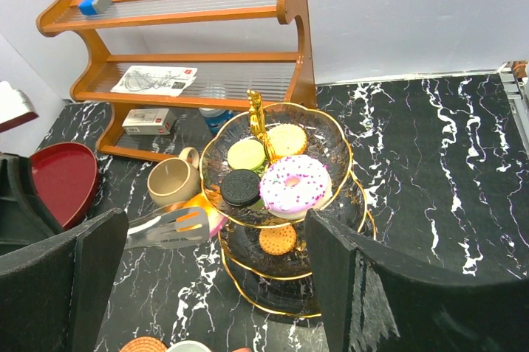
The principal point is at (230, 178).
Q1. Relative to the gripper's fingertips, what are the x, y and z of the pink doughnut? Camera axes x right, y up, z backward; units mm.
A1. 72, 13, -163

Q2. Assuming camera axes x right, y up, z backward, what's the position vector of the dark round cookie with respect to the gripper fingertips, in mm?
A2. 20, 14, -192

